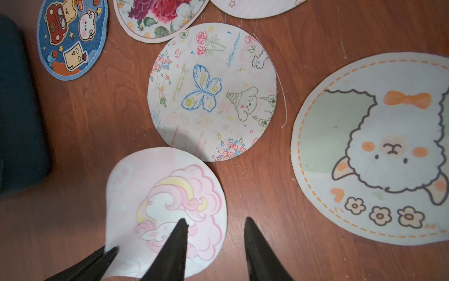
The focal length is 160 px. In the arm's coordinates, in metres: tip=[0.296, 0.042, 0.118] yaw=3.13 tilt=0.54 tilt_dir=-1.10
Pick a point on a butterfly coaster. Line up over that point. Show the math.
Butterfly coaster: at (211, 94)
Spot straight below the gripper: (241, 182)
Gap right in the picture ~ -0.040 m
Gap up in the picture ~ 0.106 m
Picture right, in the arm's axes = (cos(yaw), sin(yaw)) = (cos(3.13), sin(3.13)) = (-1.000, 0.012)
Picture up, in the arm's axes = (-sin(yaw), cos(yaw)) = (-0.012, -1.000)
Move = gap right * picture right + gap up * picture up = -0.040 * (-1.000, 0.012) + 0.106 * (-0.012, -1.000) = (0.039, -0.106) m
Target = tip + move = (0.296, 0.042) + (0.039, -0.106) = (0.335, -0.064) m
Length of the move = sqrt(0.039**2 + (-0.106)**2) = 0.113 m
Lined up to begin with (within 0.02 m)? 0.113 >= 0.02, so no
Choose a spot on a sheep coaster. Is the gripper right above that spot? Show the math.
Sheep coaster: at (377, 151)
Spot straight below the gripper: (241, 182)
Gap right in the picture ~ 0.140 m
Gap up in the picture ~ 0.040 m
Picture right, in the arm's axes = (cos(yaw), sin(yaw)) = (cos(3.13), sin(3.13)) = (-1.000, 0.012)
Picture up, in the arm's axes = (-sin(yaw), cos(yaw)) = (-0.012, -1.000)
Move = gap right * picture right + gap up * picture up = 0.140 * (-1.000, 0.012) + 0.040 * (-0.012, -1.000) = (-0.140, -0.038) m
Target = tip + move = (0.296, 0.042) + (-0.140, -0.038) = (0.156, 0.004) m
Length of the move = sqrt((-0.140)**2 + (-0.038)**2) = 0.145 m
Lined up (within 0.02 m)? 0.145 >= 0.02, so no
